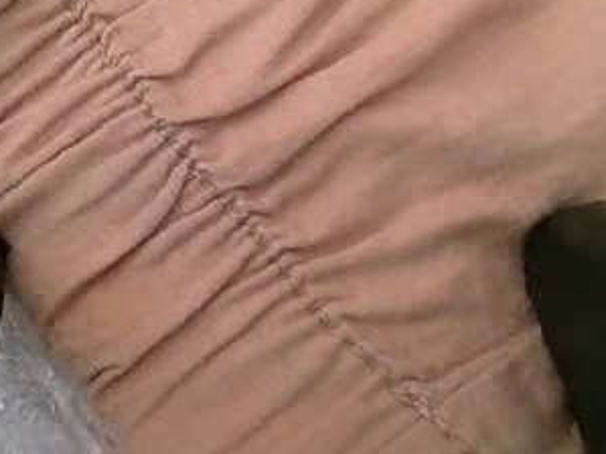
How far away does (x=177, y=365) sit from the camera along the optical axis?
0.099 meters

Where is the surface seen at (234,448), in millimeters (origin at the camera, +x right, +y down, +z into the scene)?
(-9, 27, 101)

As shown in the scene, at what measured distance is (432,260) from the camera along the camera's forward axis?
0.319ft

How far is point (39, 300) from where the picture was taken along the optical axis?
9.3 centimetres

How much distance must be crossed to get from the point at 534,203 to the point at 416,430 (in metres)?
0.030

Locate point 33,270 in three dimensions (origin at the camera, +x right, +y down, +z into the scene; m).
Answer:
(-0.031, 0.005, 0.093)

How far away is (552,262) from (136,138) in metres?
0.050

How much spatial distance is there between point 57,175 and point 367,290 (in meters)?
0.039

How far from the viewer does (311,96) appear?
9.5cm

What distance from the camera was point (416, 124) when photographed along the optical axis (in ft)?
0.315

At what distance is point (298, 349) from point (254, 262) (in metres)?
0.014

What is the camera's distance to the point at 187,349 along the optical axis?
0.323 ft

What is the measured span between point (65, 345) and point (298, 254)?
0.029 m

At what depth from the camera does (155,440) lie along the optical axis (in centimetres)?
10.0

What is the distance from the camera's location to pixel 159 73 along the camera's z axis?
10.1 centimetres

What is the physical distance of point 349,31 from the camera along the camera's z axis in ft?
0.317

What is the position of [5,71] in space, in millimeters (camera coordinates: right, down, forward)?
(-37, -19, 98)
